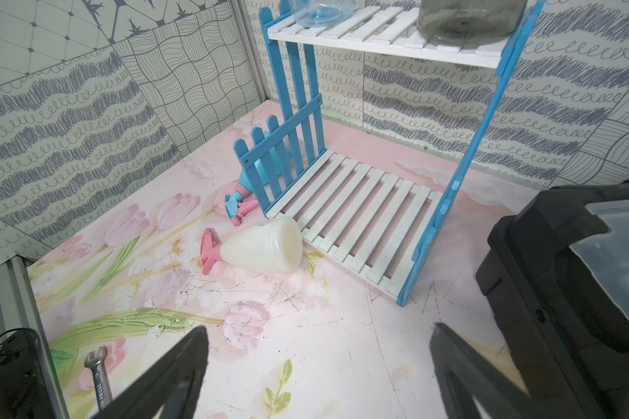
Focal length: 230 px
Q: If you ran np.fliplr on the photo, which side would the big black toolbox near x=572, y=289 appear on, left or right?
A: left
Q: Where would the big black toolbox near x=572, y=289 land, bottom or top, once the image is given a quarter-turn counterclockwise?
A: top
